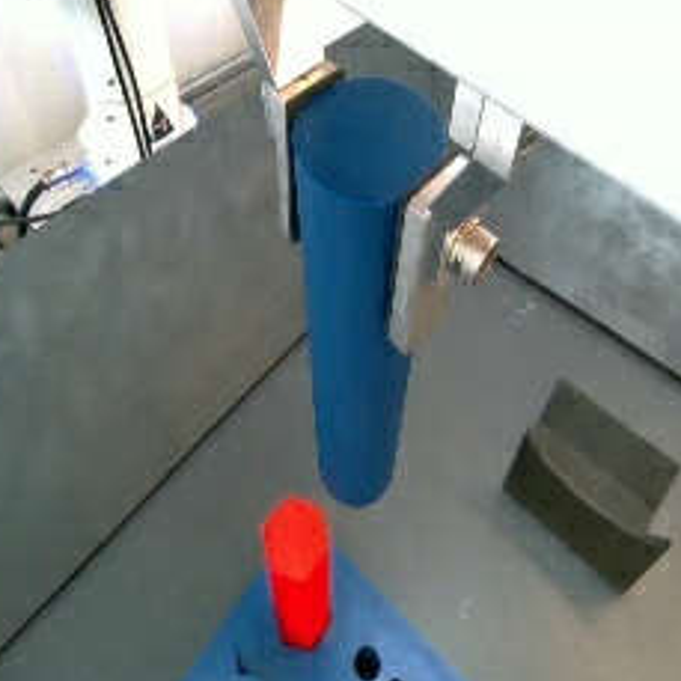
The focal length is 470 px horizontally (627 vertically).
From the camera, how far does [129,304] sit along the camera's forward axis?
0.44 meters

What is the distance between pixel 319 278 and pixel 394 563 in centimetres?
32.7

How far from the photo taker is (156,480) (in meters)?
0.45

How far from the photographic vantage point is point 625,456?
1.496ft

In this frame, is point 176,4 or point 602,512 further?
point 176,4

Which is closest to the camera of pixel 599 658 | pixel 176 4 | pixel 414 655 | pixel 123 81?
pixel 414 655

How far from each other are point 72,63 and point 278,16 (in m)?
0.90

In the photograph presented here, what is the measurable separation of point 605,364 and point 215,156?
0.47m

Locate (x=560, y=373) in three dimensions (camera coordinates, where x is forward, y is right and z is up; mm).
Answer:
(537, 252, -28)

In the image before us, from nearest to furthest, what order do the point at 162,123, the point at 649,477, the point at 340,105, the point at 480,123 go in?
the point at 480,123 < the point at 340,105 < the point at 649,477 < the point at 162,123

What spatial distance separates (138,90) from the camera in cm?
53.4

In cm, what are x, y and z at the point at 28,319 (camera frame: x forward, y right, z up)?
(38.9, -26.8, 1.4)

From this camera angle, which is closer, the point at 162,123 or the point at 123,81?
the point at 123,81

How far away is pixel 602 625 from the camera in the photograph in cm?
39.5

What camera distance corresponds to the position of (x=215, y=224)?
492 millimetres

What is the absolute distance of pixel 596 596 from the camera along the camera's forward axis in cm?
40.8

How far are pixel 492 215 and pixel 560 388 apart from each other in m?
0.22

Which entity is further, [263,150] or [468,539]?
[263,150]

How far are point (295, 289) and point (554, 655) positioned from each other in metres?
0.37

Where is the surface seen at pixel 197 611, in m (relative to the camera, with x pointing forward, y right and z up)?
(0.392, -0.123, -0.176)

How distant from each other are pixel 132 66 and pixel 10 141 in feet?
1.50

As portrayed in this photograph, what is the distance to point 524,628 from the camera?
1.287ft

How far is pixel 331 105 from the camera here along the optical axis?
0.453 feet
